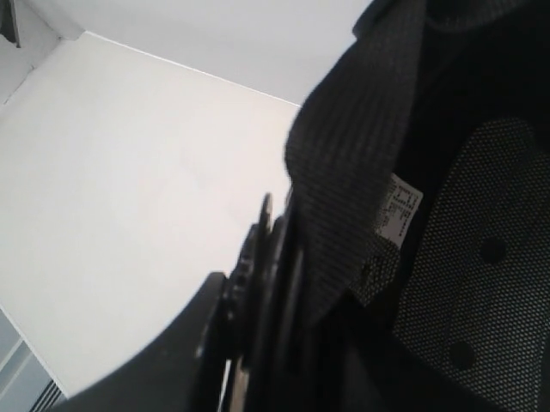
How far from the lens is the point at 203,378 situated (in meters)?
0.072

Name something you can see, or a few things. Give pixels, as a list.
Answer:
- woven strap [352,172]

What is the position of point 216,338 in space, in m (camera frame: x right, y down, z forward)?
(-0.012, 0.031, 0.089)

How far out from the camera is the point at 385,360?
0.075 meters

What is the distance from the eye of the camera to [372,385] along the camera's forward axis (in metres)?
0.066

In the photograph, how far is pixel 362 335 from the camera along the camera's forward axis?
0.275 ft

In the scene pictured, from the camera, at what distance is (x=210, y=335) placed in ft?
0.275

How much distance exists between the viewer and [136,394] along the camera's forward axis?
6.3 cm

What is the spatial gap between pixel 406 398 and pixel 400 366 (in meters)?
0.010

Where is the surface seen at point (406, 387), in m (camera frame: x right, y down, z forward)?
(0.020, 0.031, 0.066)

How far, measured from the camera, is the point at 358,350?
0.256 ft

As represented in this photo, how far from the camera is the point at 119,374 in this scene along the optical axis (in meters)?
0.069
